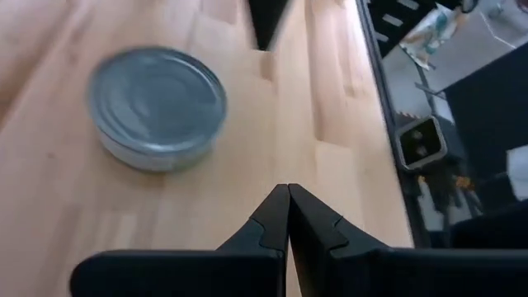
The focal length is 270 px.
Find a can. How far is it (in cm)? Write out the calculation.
Position in the image: (157, 107)
Edges: (88, 109), (226, 109)
Span in the image = 226 - 88 = 138 px
Actual span: about 8.2 cm
Depth = focal length * actual span / span in the image = 270 * 8.2 / 138 = 16.0 cm
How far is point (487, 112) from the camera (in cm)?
176.7
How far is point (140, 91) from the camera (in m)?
0.17
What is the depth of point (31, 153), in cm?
16.0
